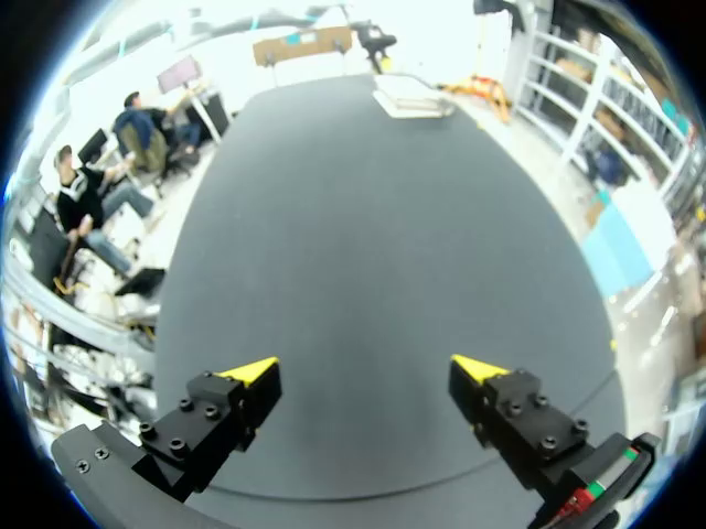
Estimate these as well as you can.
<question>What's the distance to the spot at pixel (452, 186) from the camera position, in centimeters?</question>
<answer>34 cm, roughly.</answer>
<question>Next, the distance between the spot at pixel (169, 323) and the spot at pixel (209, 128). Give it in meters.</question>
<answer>Around 2.72 m.</answer>
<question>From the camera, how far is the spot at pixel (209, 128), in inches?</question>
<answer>About 71 in from the camera.</answer>
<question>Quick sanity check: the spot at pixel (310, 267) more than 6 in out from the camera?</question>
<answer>Yes.</answer>
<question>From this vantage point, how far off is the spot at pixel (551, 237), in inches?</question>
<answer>Around 12 in.</answer>
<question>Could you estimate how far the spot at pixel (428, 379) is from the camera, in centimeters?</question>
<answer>Roughly 21 cm from the viewpoint.</answer>
